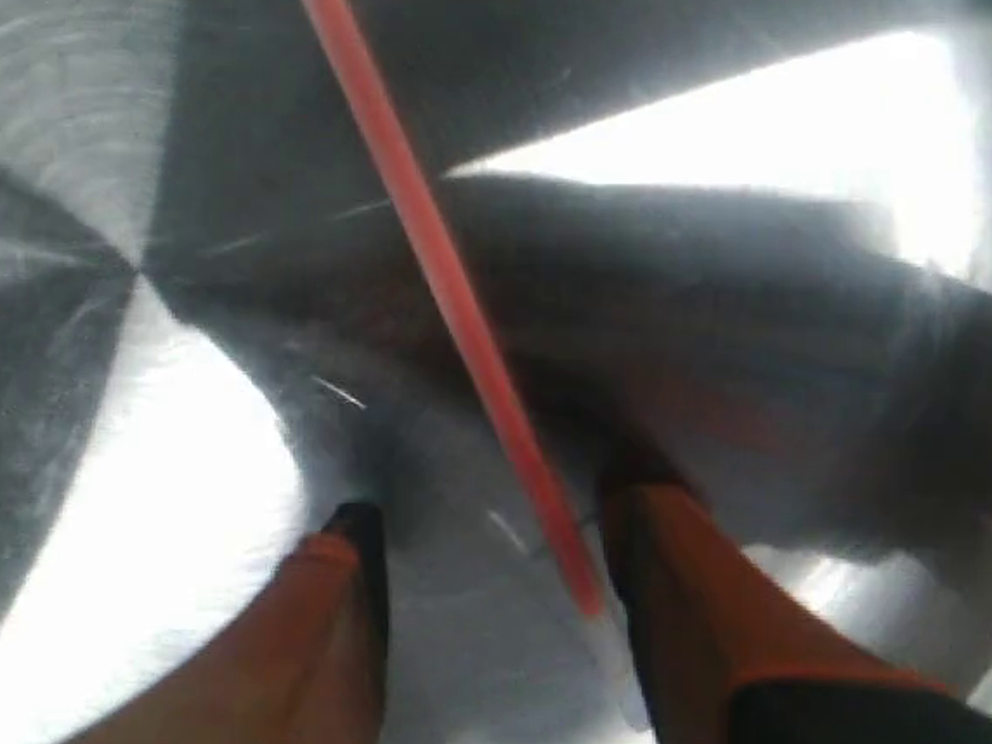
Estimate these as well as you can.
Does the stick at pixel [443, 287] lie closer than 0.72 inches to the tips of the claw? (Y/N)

N

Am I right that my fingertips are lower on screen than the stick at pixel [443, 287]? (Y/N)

Y

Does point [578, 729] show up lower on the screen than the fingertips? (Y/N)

Y

